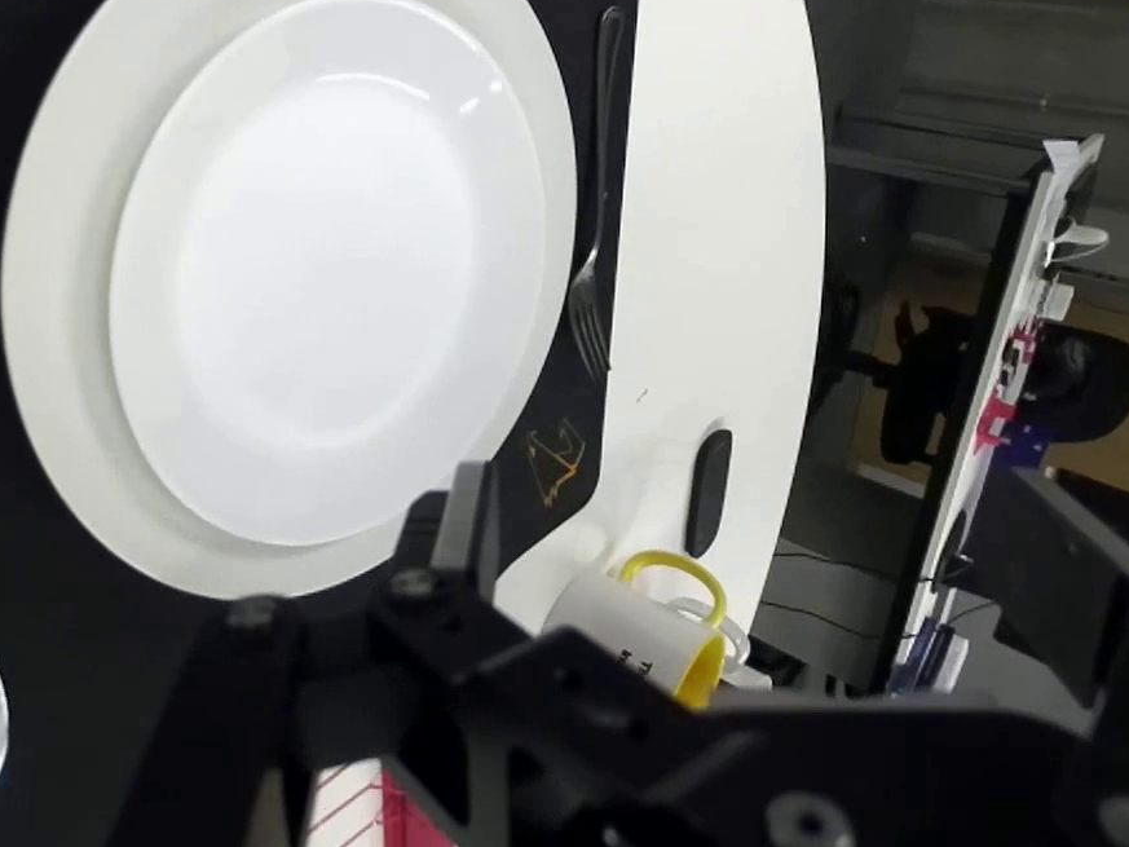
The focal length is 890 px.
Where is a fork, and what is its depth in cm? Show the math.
Position in the image: (589, 325)
Edge pixels: (586, 368), (602, 16)
Apparent size = sqrt((602 - 586)^2 + (368 - 16)^2) = 352 px
Physical size: about 18.0 cm
Depth = focal length * physical size / apparent size = 890 * 18.0 / 352 = 45.5 cm
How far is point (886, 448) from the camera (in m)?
3.04
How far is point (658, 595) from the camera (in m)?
0.69
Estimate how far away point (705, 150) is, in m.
0.54
